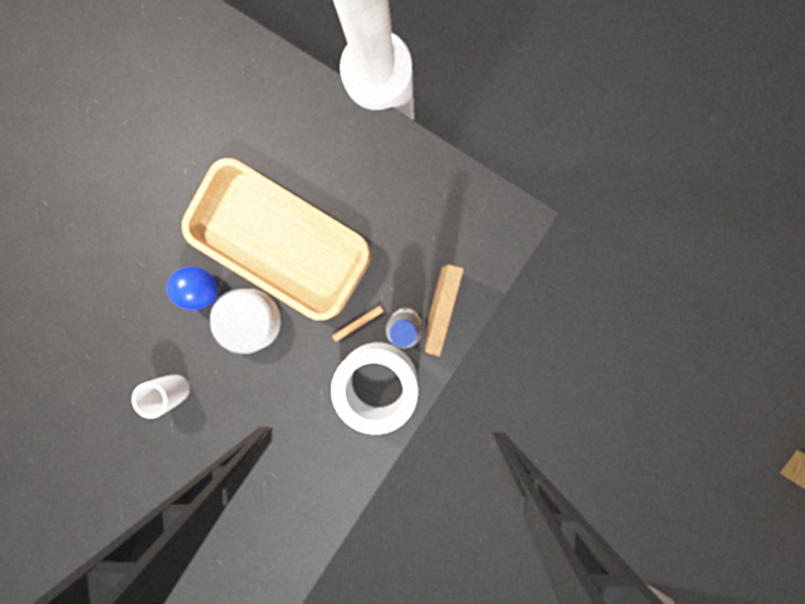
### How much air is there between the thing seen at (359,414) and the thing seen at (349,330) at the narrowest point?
roughly 25 mm

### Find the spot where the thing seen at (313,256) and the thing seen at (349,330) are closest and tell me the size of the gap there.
roughly 23 mm

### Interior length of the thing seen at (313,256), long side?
roughly 219 mm

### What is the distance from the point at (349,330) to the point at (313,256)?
roughly 111 mm

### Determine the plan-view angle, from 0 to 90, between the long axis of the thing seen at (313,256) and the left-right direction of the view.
roughly 31°

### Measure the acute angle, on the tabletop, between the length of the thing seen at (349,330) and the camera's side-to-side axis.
roughly 32°

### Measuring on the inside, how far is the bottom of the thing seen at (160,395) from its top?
roughly 47 mm

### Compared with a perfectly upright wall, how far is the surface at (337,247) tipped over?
roughly 90°

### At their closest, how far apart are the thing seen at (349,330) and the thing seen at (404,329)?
roughly 14 mm

